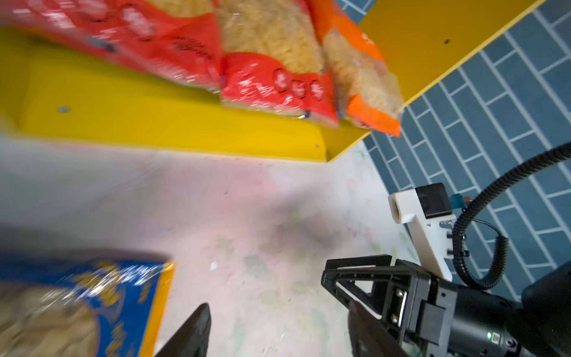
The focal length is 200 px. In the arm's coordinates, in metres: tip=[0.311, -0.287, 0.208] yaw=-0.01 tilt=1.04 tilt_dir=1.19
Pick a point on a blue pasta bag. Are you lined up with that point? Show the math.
Blue pasta bag: at (92, 297)
Going straight down, the gripper lands at: (189, 308)
Offset right in the image ≈ -0.092 m
Offset up in the image ≈ 0.011 m
Image right, in the arm's axes = (cos(yaw), sin(yaw)) = (cos(-0.01), sin(-0.01)) = (1.000, -0.010)
Image up, in the arm's axes = (-sin(yaw), cos(yaw)) = (0.010, 1.000)
Move = offset right · image right + offset up · image up = -0.092 · (1.000, -0.010) + 0.011 · (0.010, 1.000) = (-0.092, 0.012) m
Target = tip + move = (0.311, -0.287) + (-0.092, 0.012) = (0.219, -0.275) m
Distance to move = √((-0.092)² + 0.012²) = 0.093 m
Lined up (within 0.02 m)? 0.093 ≥ 0.02, so no
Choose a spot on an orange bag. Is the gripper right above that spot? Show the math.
Orange bag: at (355, 71)
Going straight down, the gripper lands at: (189, 308)
Offset right in the image ≈ 0.129 m
Offset up in the image ≈ 0.269 m
Image right, in the arm's axes = (cos(yaw), sin(yaw)) = (cos(-0.01), sin(-0.01)) = (1.000, -0.010)
Image up, in the arm's axes = (-sin(yaw), cos(yaw)) = (0.010, 1.000)
Move = offset right · image right + offset up · image up = 0.129 · (1.000, -0.010) + 0.269 · (0.010, 1.000) = (0.132, 0.268) m
Target = tip + move = (0.311, -0.287) + (0.132, 0.268) = (0.443, -0.019) m
Distance to move = √(0.132² + 0.268²) = 0.299 m
Lined up (within 0.02 m)? 0.299 ≥ 0.02, so no
